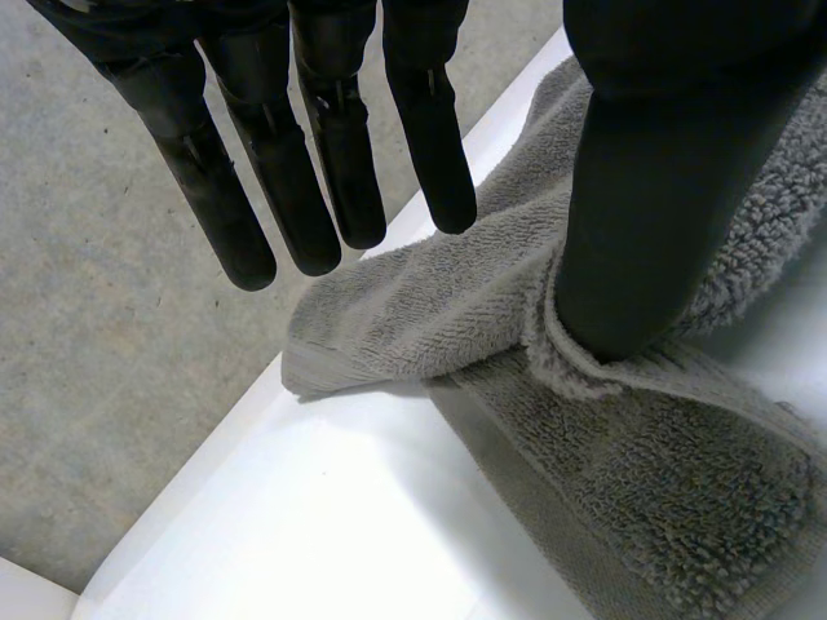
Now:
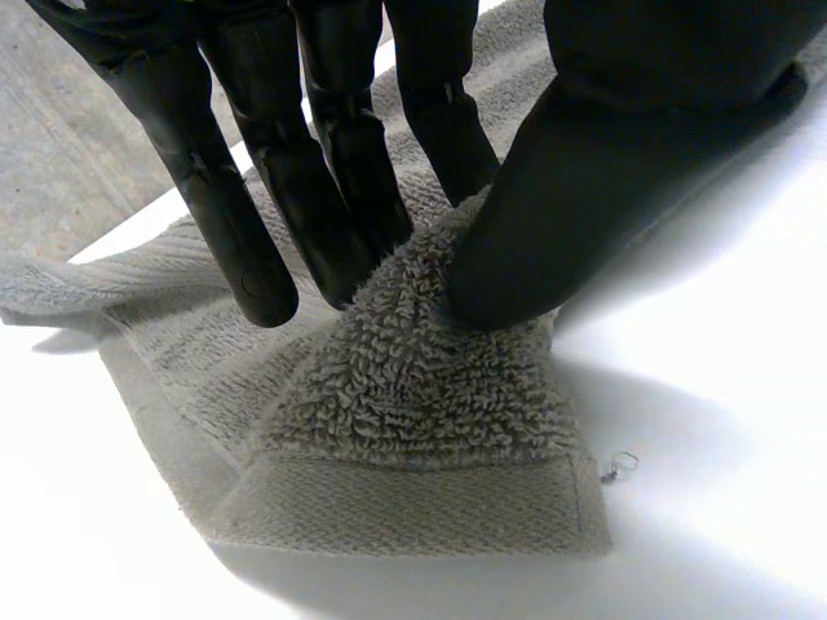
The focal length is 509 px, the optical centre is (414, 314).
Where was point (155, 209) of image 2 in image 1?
[399, 226]
